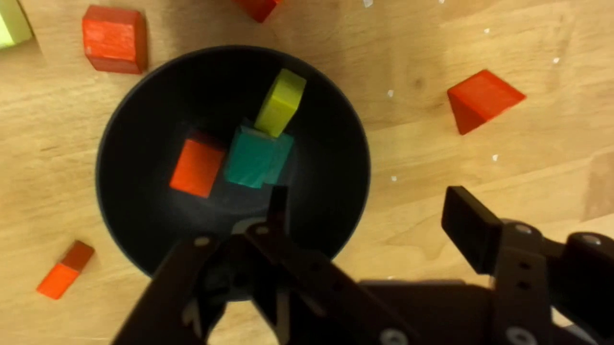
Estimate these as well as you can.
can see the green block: Y
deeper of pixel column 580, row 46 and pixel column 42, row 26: pixel column 580, row 46
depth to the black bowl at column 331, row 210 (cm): 27.2
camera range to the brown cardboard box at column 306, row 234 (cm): can't see any brown cardboard box
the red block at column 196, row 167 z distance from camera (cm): 23.7
